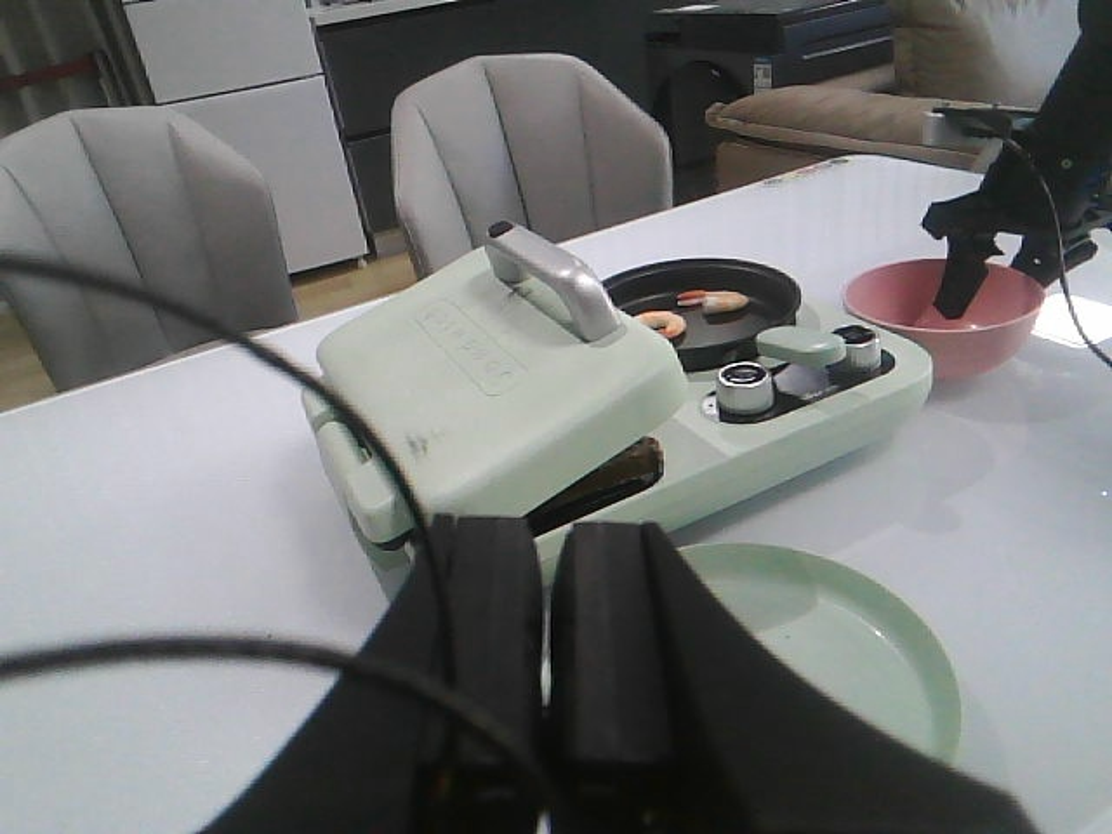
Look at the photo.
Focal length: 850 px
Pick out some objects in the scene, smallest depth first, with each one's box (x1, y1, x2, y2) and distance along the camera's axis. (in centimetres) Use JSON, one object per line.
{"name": "light green plate", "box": [681, 544, 961, 763], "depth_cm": 43.1}
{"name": "light green breakfast maker", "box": [306, 224, 931, 568], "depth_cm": 47.1}
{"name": "black frying pan", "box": [603, 259, 801, 372], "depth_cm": 61.1}
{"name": "toy shrimp", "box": [636, 311, 686, 341], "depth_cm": 63.7}
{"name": "toy shrimp", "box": [676, 290, 749, 314], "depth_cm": 65.5}
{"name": "pink bowl", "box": [843, 259, 1044, 379], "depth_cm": 68.0}
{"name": "gray chair", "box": [391, 54, 672, 276], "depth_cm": 146.7}
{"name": "gray chair", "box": [0, 108, 295, 389], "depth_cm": 160.5}
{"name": "brown cushion", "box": [707, 85, 975, 169], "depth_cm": 174.0}

